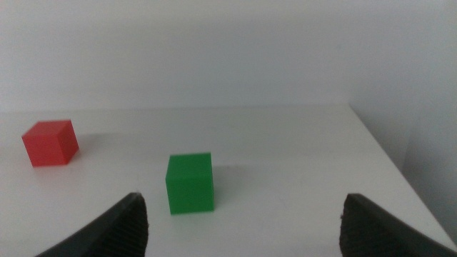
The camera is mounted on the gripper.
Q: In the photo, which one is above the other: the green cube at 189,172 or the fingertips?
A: the green cube at 189,172
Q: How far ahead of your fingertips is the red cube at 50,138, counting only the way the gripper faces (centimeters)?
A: about 32.5 centimeters
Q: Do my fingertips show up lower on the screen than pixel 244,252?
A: no
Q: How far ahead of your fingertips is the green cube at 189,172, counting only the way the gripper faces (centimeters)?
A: about 22.4 centimeters
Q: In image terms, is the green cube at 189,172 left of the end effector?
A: yes
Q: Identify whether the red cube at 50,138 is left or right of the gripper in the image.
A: left
